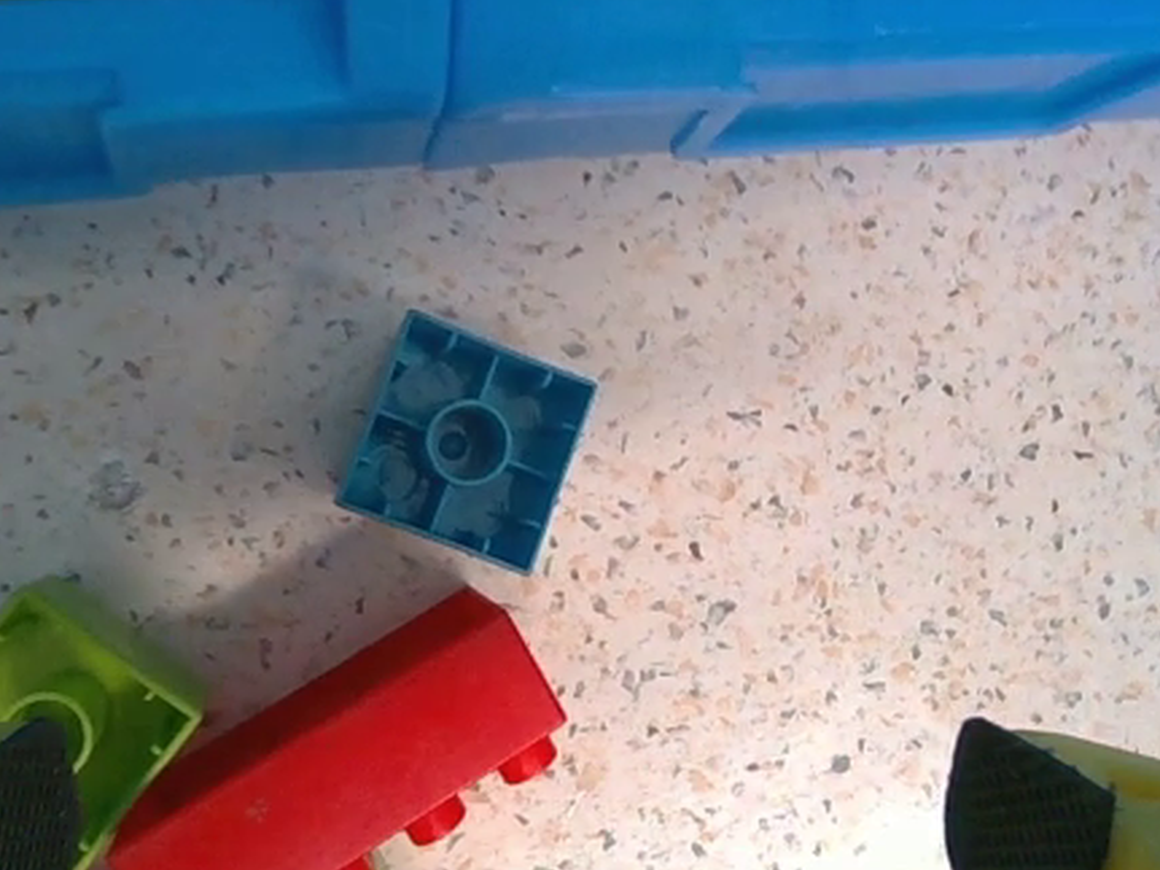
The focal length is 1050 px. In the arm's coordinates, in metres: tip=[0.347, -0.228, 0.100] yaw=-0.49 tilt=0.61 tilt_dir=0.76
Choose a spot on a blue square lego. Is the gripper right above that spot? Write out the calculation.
Blue square lego: pixel (472, 437)
Going straight down, the gripper lands at: (428, 679)
Gap right in the picture ≈ 0.008 m
Gap up in the picture ≈ 0.035 m
Picture right, in the arm's axes = (cos(yaw), sin(yaw)) = (cos(-0.49), sin(-0.49)) = (0.882, -0.471)
Picture up, in the arm's axes = (-sin(yaw), cos(yaw)) = (0.471, 0.882)
Move = gap right × picture right + gap up × picture up = 0.008 × (0.882, -0.471) + 0.035 × (0.471, 0.882) = (0.024, 0.027) m
New position = tip + move = (0.347, -0.228) + (0.024, 0.027) = (0.371, -0.201) m
Length of the move = √(0.024² + 0.027²) = 0.036 m
Lined up (within 0.02 m)? 0.036 ≥ 0.02, so no
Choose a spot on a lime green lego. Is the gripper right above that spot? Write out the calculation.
Lime green lego: pixel (57, 655)
Going straight down, the gripper lands at: (428, 679)
Gap right in the picture ≈ -0.052 m
Gap up in the picture ≈ 0.003 m
Picture right, in the arm's axes = (cos(yaw), sin(yaw)) = (cos(-0.49), sin(-0.49)) = (0.882, -0.471)
Picture up, in the arm's axes = (-sin(yaw), cos(yaw)) = (0.471, 0.882)
Move = gap right × picture right + gap up × picture up = -0.052 × (0.882, -0.471) + 0.003 × (0.471, 0.882) = (-0.044, 0.027) m
New position = tip + move = (0.347, -0.228) + (-0.044, 0.027) = (0.303, -0.201) m
Length of the move = √((-0.044)² + 0.027²) = 0.052 m
Lined up (within 0.02 m)? 0.052 ≥ 0.02, so no
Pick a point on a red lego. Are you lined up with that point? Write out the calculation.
Red lego: pixel (267, 817)
Going straight down, the gripper lands at: (428, 679)
Gap right in the picture ≈ -0.022 m
Gap up in the picture ≈ -0.018 m
Picture right, in the arm's axes = (cos(yaw), sin(yaw)) = (cos(-0.49), sin(-0.49)) = (0.882, -0.471)
Picture up, in the arm's axes = (-sin(yaw), cos(yaw)) = (0.471, 0.882)
Move = gap right × picture right + gap up × picture up = -0.022 × (0.882, -0.471) + (-0.018) × (0.471, 0.882) = (-0.028, -0.006) m
New position = tip + move = (0.347, -0.228) + (-0.028, -0.006) = (0.319, -0.234) m
Length of the move = √((-0.028)² + (-0.006)²) = 0.029 m
Lined up (within 0.02 m)? 0.029 ≥ 0.02, so no
